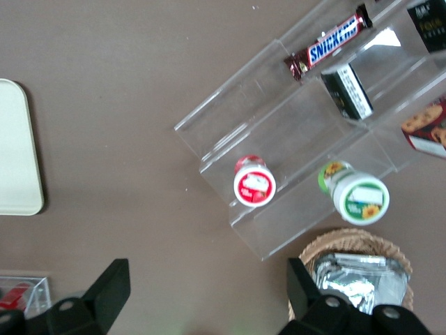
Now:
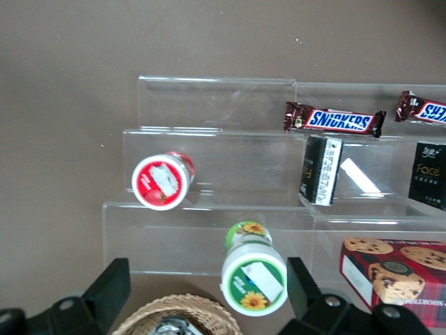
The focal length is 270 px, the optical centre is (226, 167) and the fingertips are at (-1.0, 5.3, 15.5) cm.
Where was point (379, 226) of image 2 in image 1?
[422, 96]
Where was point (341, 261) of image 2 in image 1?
[410, 141]
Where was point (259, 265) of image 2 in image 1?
[358, 189]
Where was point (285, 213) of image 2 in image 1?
[346, 140]
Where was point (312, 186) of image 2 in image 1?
[351, 110]
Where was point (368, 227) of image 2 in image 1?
[414, 102]
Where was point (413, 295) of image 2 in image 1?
out of view
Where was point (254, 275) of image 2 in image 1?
[358, 196]
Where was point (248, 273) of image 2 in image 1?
[354, 198]
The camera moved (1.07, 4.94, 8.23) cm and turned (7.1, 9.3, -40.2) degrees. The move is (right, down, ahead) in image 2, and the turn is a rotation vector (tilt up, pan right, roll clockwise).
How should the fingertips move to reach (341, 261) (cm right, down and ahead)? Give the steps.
Same point in image 1: (410, 141)
Lens distortion: small
With the camera's turn undone = (410, 141) rotated by (-7.1, -9.3, 40.2) degrees = (323, 275)
Shift in x = 323 - 341 = -18 px
Pixels from centre = 323 - 226 = 97 px
Depth = (focal length * move right - pixels from centre * move ahead) / shift = (270 * 1.07 - 97 * 8.23) / (-18) = (288.9 - 798.31) / (-18) = -509.41 / (-18) = 28.3 cm
Right of the camera: about 12.3 cm
Down from the camera: about 9.9 cm
Offset = (right, down, depth) - fingertips = (12.3, 9.9, 28.3) - (-1.0, 5.3, 15.5) = (13.3, 4.6, 12.8) cm
Would closing now pinch that exact spot? no
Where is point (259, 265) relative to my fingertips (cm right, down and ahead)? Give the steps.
Same point in image 1: (358, 189)
Lens distortion: small
With the camera's turn undone = (358, 189) rotated by (-7.1, -9.3, 40.2) degrees = (260, 283)
Shift in y = 283 - 265 = 18 px
Pixels from centre = 283 - 167 = 116 px
Depth = (focal length * move down - pixels from centre * move ahead) / shift = (270 * 4.94 - 116 * 8.23) / 18 = (1333.8 - 954.68) / 18 = 379.12 / 18 = 21.1 cm
Right of the camera = (x - centre x) * depth / focal length = (259 - 226) * 21.1 / 270 = 2.6 cm
Down from the camera = (y - centre y) * depth / focal length = (265 - 167) * 21.1 / 270 = 7.7 cm
Offset = (right, down, depth) - fingertips = (2.6, 7.7, 21.1) - (-1.0, 5.3, 15.5) = (3.6, 2.4, 5.6) cm
Would closing now pinch that exact spot? no
